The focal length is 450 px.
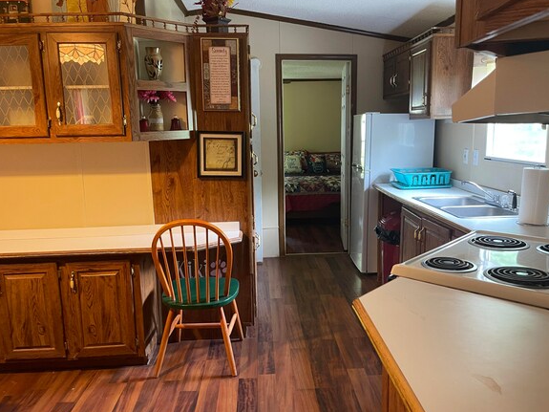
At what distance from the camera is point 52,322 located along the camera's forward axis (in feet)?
8.54

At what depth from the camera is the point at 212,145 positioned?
2939 mm

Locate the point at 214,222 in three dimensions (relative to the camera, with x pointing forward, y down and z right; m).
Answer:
(3.04, 0.11, -0.41)

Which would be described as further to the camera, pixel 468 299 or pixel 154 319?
pixel 154 319

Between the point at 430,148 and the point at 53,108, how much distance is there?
10.2ft

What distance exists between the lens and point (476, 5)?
43.7 inches

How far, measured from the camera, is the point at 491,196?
3028mm

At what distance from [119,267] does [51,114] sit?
94cm

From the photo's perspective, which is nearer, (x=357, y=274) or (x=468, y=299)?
(x=468, y=299)

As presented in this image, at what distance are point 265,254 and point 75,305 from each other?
8.44ft

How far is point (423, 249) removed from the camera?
2.96 metres

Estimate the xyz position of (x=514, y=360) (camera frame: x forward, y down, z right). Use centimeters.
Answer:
(94, 33, 51)

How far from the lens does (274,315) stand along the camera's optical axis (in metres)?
3.37

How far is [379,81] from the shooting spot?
4734mm

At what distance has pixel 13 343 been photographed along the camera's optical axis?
2622 millimetres

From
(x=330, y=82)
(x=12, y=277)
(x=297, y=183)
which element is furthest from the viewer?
(x=330, y=82)

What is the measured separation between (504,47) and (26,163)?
2.81 m

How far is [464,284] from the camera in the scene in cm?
137

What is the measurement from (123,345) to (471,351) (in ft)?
7.18

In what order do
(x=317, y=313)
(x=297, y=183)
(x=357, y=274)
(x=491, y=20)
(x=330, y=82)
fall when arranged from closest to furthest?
(x=491, y=20) → (x=317, y=313) → (x=357, y=274) → (x=297, y=183) → (x=330, y=82)

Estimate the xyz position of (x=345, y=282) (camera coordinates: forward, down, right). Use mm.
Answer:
(4086, 700, 649)

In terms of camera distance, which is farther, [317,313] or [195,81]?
[317,313]

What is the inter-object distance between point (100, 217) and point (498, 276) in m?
2.49
